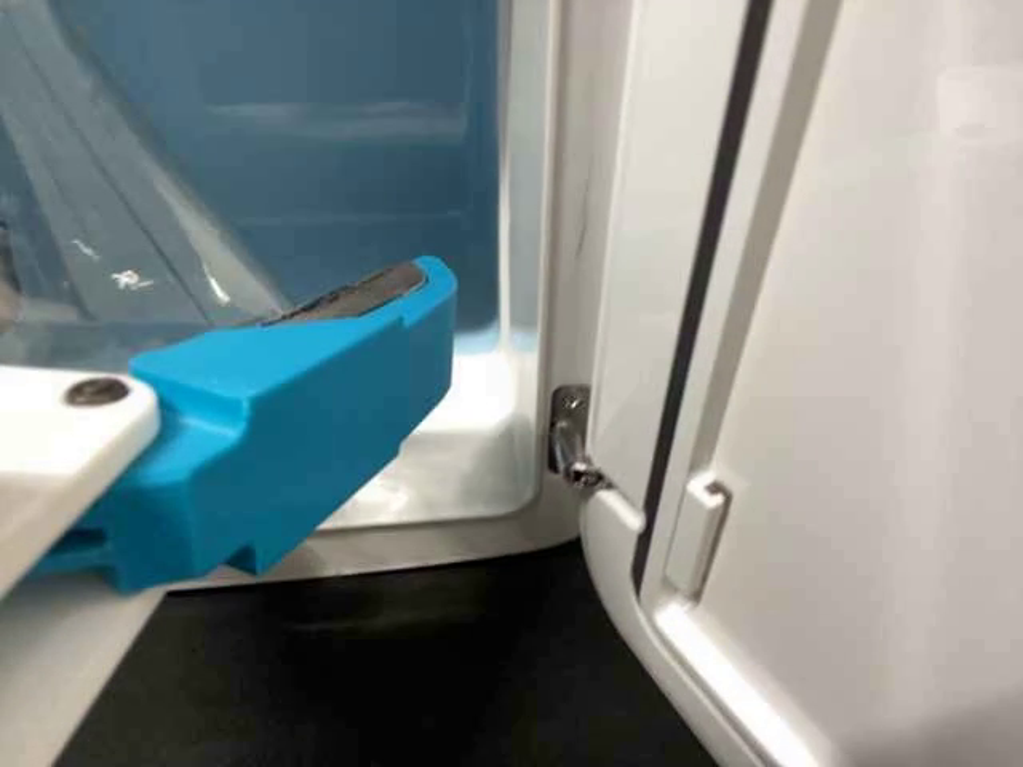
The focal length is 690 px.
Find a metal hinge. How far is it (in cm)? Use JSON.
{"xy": [569, 462], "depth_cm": 19.4}
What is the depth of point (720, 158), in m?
0.119
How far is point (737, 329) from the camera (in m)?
0.131
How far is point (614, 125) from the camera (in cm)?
14.3
